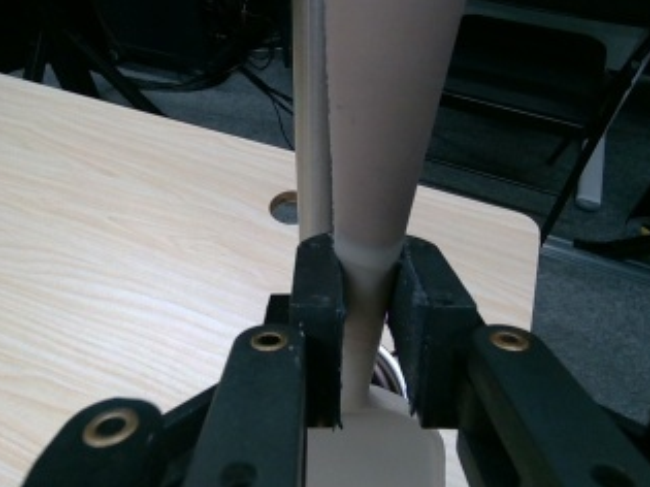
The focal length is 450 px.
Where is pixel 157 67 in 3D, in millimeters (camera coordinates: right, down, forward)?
(-684, -723, 1828)

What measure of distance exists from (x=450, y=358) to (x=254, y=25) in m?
2.069

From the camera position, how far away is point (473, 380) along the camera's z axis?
71 millimetres

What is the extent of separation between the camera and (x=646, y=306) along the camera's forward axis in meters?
1.150

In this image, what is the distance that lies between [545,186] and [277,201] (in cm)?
118.3

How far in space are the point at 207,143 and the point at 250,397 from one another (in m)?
0.534

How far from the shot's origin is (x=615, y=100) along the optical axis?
0.989 metres

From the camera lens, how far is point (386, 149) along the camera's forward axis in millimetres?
66

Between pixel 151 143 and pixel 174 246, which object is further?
pixel 151 143

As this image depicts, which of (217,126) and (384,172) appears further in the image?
(217,126)

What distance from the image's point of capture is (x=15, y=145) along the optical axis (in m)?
0.545

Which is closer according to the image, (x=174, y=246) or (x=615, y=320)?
(x=174, y=246)

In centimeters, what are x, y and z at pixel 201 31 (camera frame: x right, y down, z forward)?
(-43.5, -74.4, 156.9)

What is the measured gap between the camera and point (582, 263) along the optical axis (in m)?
1.236

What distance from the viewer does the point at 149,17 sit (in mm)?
1546

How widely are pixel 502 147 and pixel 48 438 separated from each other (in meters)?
1.523

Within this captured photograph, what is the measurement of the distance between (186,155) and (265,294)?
22.6 centimetres

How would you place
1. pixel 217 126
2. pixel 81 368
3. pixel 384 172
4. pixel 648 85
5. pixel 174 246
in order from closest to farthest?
pixel 384 172 < pixel 81 368 < pixel 174 246 < pixel 217 126 < pixel 648 85

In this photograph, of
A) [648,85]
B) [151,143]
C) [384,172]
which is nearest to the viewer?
[384,172]

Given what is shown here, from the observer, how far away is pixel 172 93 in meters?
1.783

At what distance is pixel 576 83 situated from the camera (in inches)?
40.22

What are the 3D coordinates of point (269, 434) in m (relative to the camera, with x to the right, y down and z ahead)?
(-0.007, 0.023, 0.053)

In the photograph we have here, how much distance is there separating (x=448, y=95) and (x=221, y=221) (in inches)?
31.87
